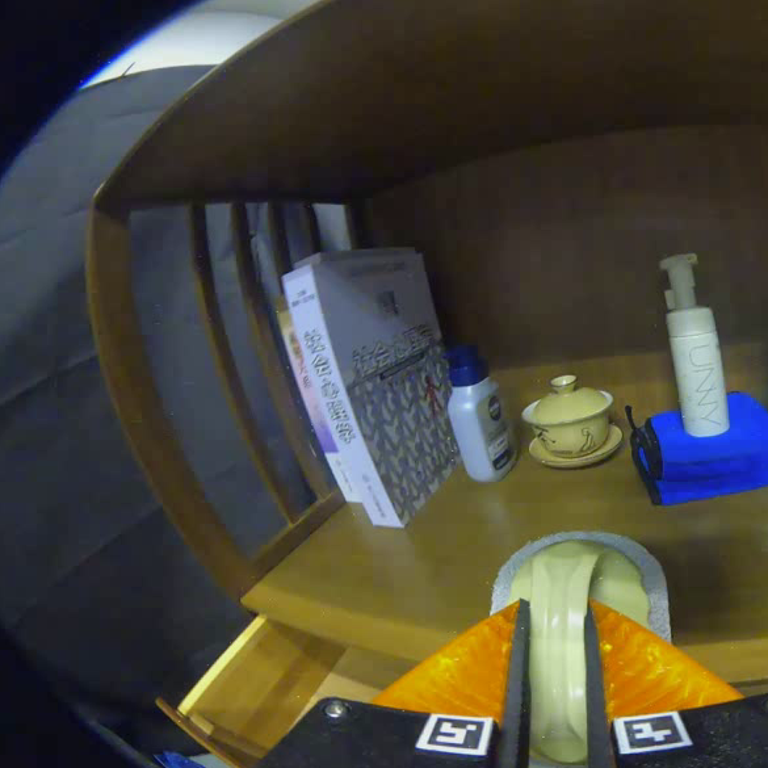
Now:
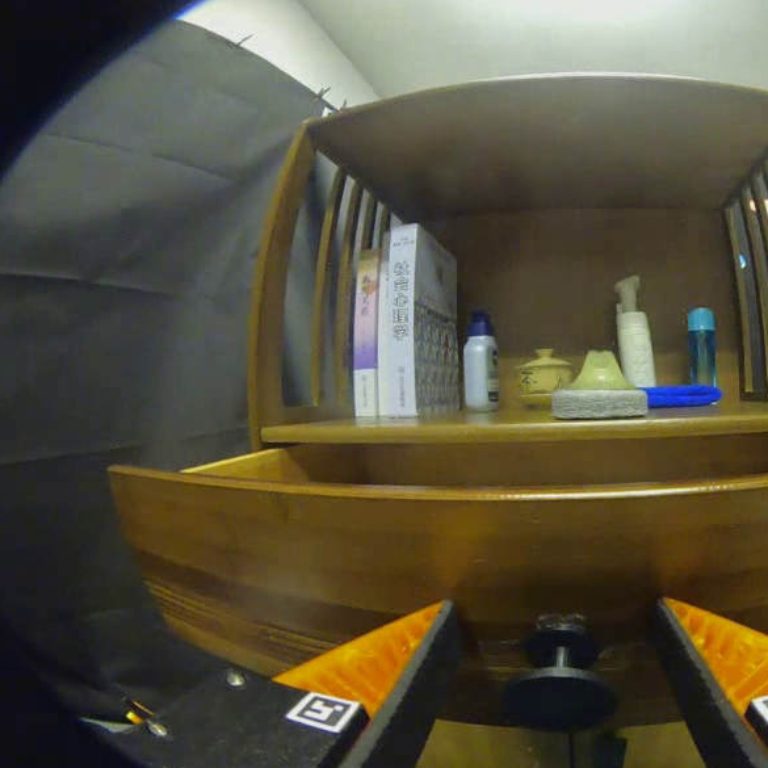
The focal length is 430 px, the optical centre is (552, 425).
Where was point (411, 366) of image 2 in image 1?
[374, 473]
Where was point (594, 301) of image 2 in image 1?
[634, 272]
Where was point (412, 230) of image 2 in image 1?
[308, 276]
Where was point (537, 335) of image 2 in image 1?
[559, 333]
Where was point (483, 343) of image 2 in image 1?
[473, 396]
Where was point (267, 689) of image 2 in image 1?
on the gripper
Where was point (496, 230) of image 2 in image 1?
[472, 186]
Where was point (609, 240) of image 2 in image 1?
[644, 180]
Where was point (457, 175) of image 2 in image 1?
[368, 141]
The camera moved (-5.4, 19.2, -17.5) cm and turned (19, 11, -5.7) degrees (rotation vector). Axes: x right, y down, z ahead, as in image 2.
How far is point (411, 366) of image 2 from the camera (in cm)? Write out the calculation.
In image 1: (374, 473)
Lens distortion: too large to triangulate
Depth ≈ 42.9 cm
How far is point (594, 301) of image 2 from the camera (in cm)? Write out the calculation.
In image 1: (634, 272)
Lens distortion: too large to triangulate
Depth ≈ 62.3 cm
